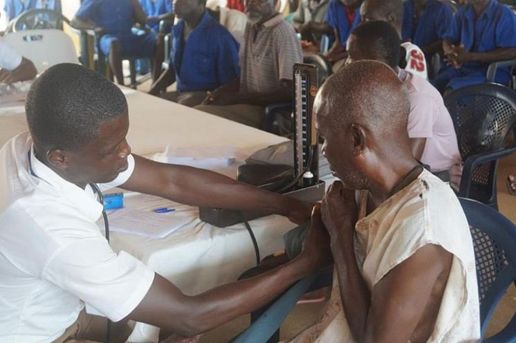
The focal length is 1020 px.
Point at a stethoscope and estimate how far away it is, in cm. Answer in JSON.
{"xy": [93, 187], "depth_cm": 183.6}
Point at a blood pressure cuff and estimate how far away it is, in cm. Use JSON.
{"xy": [295, 240], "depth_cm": 201.4}
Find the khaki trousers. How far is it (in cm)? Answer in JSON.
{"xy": [238, 113], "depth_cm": 380.3}
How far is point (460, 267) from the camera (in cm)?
169.4
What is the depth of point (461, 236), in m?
1.705
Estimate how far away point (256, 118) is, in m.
3.822
